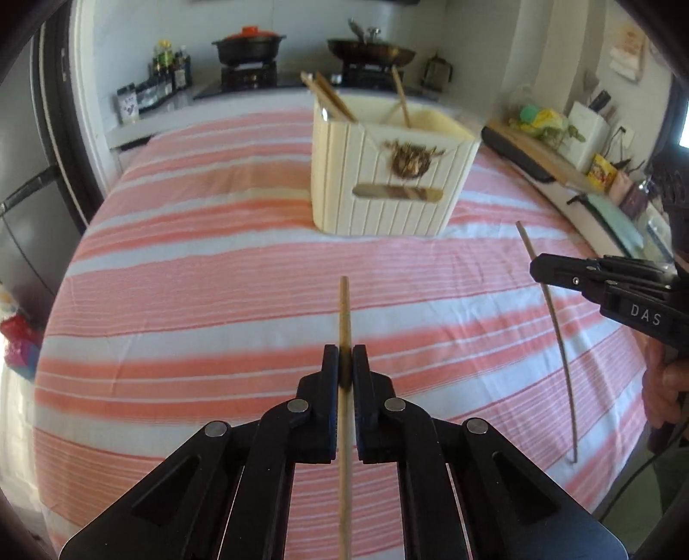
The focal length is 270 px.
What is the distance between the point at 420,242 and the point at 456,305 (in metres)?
0.086

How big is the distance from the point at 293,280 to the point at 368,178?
0.116 m

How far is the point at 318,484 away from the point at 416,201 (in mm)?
262

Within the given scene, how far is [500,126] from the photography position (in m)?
0.542

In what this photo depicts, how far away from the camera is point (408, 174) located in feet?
0.743

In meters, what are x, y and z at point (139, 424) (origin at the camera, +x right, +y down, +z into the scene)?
(-0.155, 0.106, 0.137)

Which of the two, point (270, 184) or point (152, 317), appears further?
point (270, 184)

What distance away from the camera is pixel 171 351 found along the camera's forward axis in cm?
18.0

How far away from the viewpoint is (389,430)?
67 millimetres

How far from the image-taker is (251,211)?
11.50 inches

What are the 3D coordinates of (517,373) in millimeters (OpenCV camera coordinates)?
(163, 82, 199)

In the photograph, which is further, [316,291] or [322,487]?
[316,291]

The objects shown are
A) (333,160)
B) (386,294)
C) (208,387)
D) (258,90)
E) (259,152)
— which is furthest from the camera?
(258,90)

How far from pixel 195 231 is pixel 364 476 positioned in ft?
0.939

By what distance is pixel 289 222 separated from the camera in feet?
0.944

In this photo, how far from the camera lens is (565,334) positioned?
0.230 meters

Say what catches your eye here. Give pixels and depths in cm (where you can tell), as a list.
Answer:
- cream utensil holder (388,203): 25.5 cm
- pink-and-white striped cloth (215,267): 23.7 cm
- knife block (590,125)
- wooden chopstick (345,310)
- pan (370,52)
- cutting board (538,155): 44.3 cm

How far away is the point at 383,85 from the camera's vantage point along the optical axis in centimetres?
70.5
